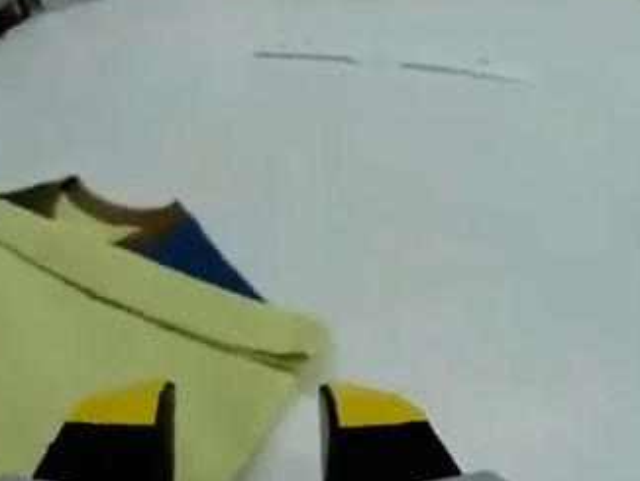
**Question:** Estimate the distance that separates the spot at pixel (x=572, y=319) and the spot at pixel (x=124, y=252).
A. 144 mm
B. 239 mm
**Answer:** B

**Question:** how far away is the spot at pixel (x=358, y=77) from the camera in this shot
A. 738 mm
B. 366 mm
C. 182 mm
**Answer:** B

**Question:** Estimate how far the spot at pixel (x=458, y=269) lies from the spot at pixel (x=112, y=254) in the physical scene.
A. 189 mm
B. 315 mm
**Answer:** A

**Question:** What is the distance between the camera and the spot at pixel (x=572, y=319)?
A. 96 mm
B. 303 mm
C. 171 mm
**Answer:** C

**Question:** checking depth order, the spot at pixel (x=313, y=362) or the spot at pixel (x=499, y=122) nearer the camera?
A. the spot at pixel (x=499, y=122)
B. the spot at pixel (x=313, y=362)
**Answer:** B

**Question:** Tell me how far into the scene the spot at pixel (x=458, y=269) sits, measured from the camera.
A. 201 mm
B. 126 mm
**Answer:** A

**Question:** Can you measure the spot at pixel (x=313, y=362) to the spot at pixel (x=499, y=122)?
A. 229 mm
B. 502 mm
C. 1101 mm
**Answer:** A

